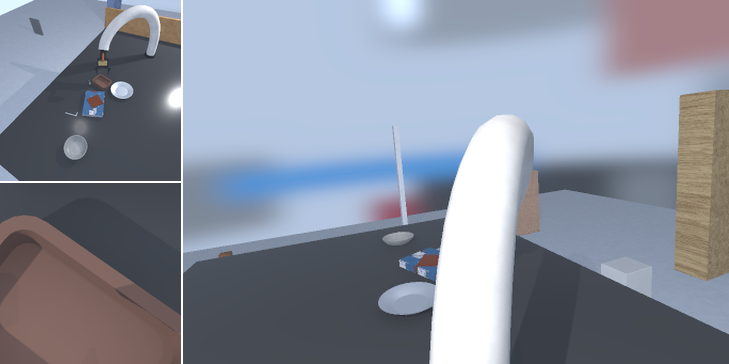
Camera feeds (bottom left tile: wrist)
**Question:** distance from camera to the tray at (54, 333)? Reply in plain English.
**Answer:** Maybe 17.0 cm.

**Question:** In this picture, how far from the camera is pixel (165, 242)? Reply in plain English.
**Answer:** Pixel (165, 242) sits about 18.9 cm away.

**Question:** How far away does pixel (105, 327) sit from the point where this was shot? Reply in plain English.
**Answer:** I'd estimate 17.3 cm.

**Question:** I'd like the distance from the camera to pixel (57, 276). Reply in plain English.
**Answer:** Depth: 17.6 cm.

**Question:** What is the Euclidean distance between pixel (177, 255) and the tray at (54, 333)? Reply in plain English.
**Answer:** Estimated: 8.2 cm.

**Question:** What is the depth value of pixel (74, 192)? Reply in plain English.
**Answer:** Around 18.9 cm.

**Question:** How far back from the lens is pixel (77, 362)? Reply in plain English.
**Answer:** It's 16.8 cm away.

